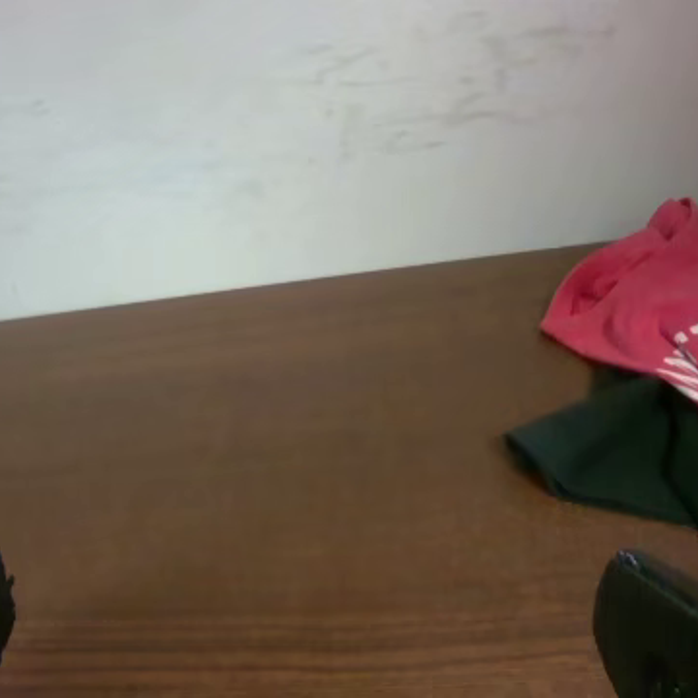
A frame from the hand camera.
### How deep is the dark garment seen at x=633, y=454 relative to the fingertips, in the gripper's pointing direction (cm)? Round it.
approximately 21 centimetres

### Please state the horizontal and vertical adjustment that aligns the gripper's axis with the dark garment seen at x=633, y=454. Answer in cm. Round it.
18 centimetres right, 12 centimetres down

